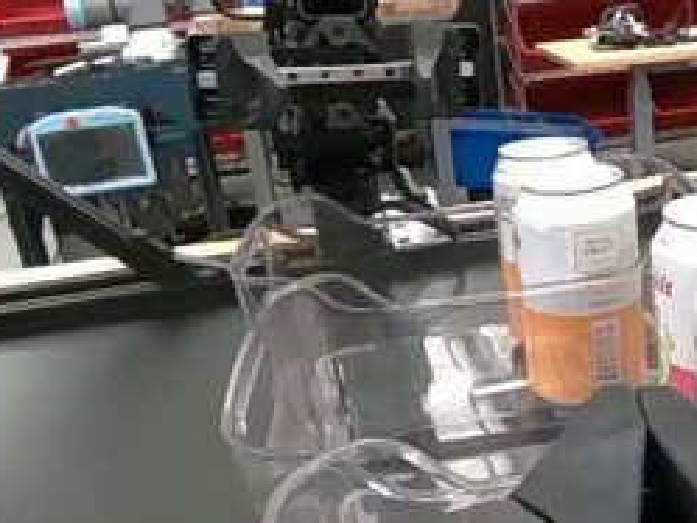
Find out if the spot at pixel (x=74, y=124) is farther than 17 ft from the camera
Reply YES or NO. NO
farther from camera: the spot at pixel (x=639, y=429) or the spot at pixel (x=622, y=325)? The spot at pixel (x=622, y=325)
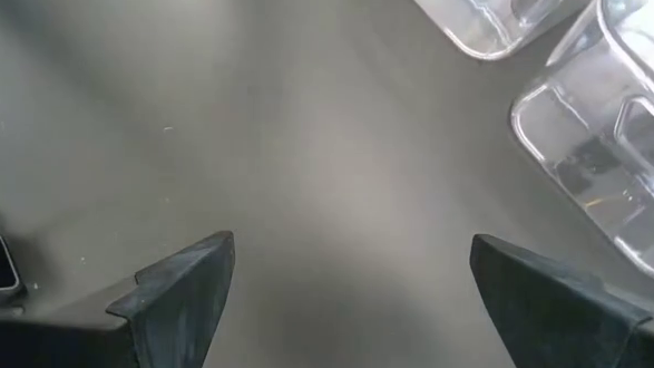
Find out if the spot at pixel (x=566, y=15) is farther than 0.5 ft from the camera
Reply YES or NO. YES
